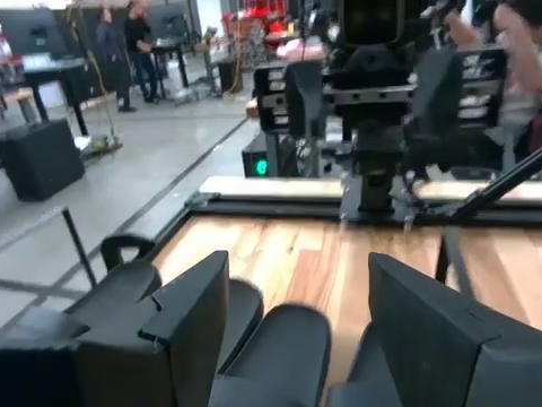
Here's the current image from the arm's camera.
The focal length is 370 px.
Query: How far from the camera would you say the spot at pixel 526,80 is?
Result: Roughly 1.63 metres.
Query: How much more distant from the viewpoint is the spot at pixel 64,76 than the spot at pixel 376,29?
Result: The spot at pixel 64,76 is farther by 3.62 metres.
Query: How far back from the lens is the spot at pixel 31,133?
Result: I'd estimate 3.04 metres.
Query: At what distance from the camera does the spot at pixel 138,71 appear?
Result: Roughly 5.20 metres from the viewpoint.
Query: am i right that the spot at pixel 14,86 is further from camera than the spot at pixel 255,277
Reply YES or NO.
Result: YES.
